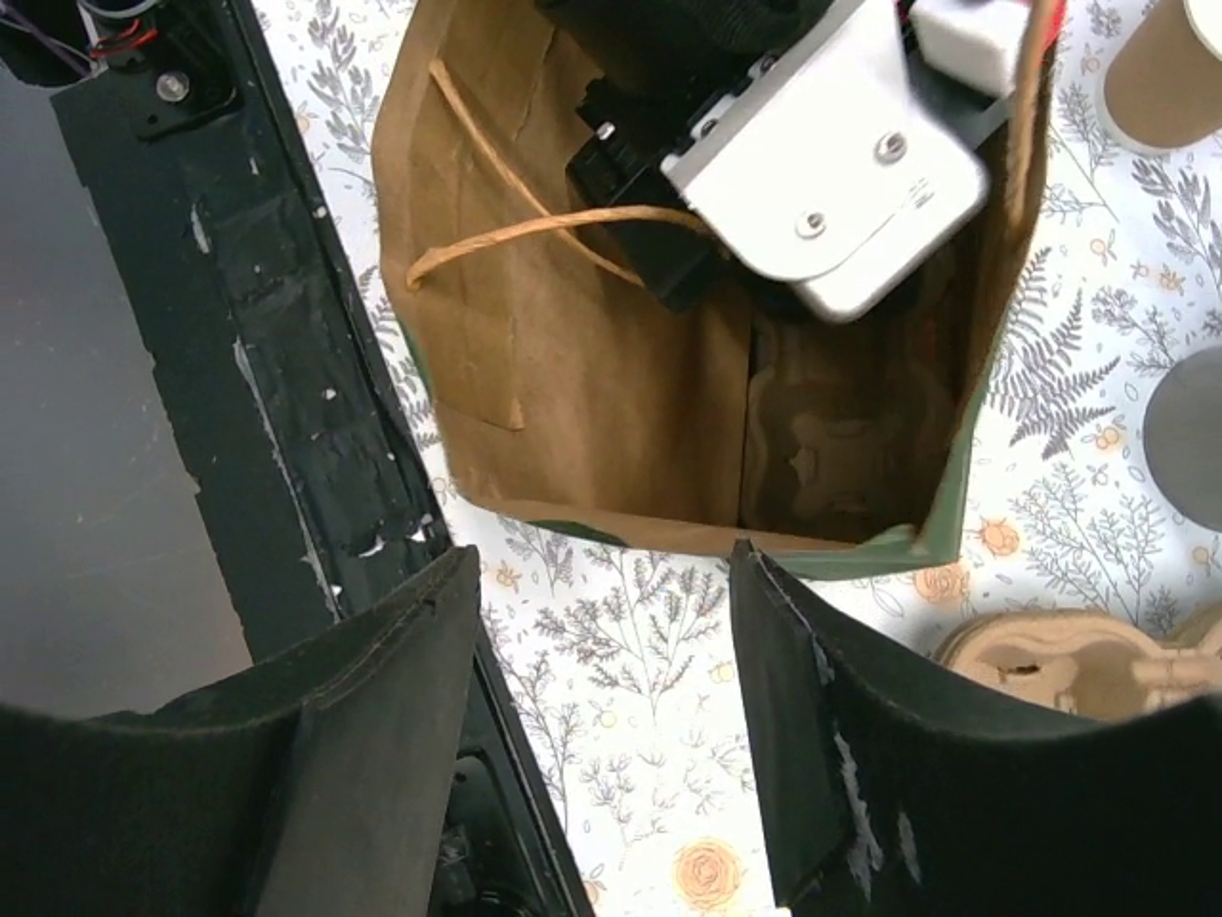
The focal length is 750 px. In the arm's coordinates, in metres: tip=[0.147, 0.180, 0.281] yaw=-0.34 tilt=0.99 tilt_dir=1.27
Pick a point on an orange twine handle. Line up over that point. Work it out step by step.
Orange twine handle: at (548, 220)
Where the gripper would land: (636, 559)
Gap right in the picture: about -0.020 m
Gap up in the picture: about 0.095 m
Picture right, in the arm's axes = (cos(yaw), sin(yaw)) = (cos(-0.34), sin(-0.34)) = (0.943, -0.333)
Picture up, in the arm's axes = (-sin(yaw), cos(yaw)) = (0.333, 0.943)
Move = gap right * picture right + gap up * picture up = -0.020 * (0.943, -0.333) + 0.095 * (0.333, 0.943) = (0.013, 0.096) m
Goal = tip + move = (0.147, 0.180) + (0.013, 0.096) = (0.160, 0.276) m
Distance to move = sqrt(0.013^2 + 0.096^2) = 0.097 m
Lined up already (within 0.02 m)? 0.097 >= 0.02, so no
